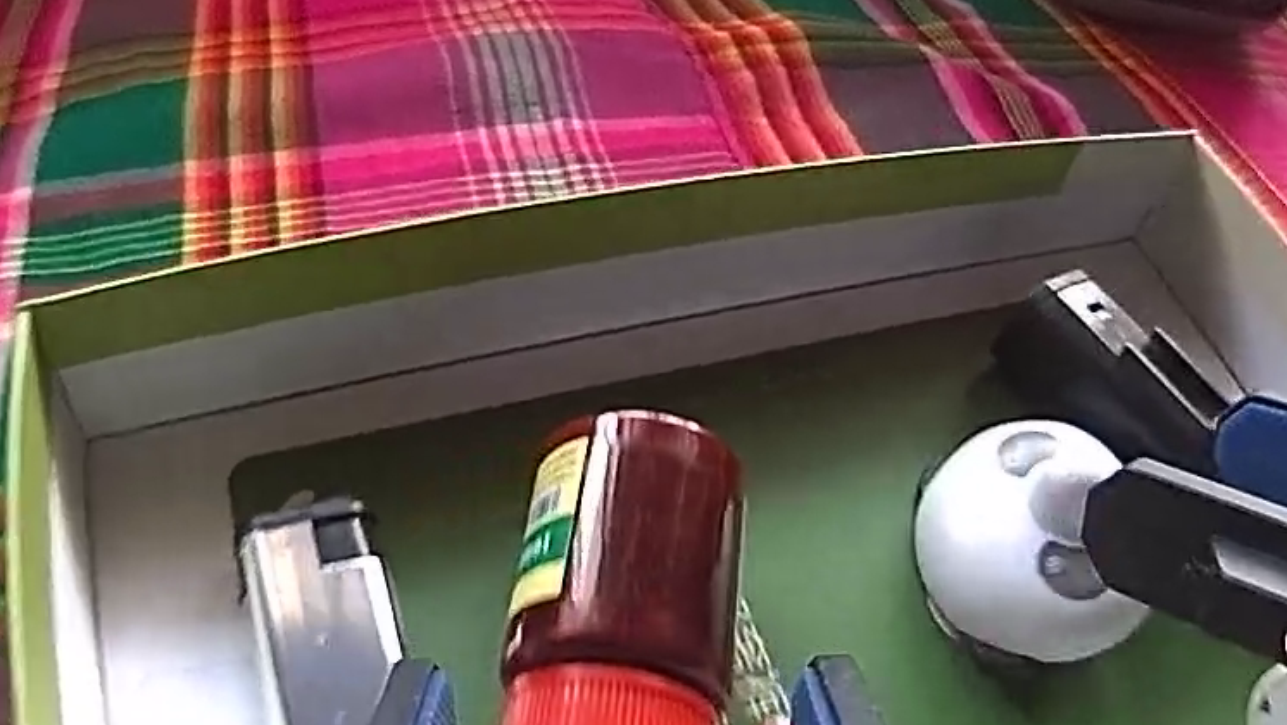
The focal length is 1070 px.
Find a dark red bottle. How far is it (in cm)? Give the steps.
Location: (632, 537)
Opposite edges: (511, 617), (733, 648)
Size in the image = sqrt((733 - 511)^2 + (648 - 617)^2) = 224 px
Actual size ≈ 2.9 cm
Distance from the camera = focal length * actual size / size in the image = 1070 * 2.9 / 224 = 13.9 cm
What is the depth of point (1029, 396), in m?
0.197
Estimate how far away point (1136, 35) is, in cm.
32.1
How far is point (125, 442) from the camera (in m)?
0.171
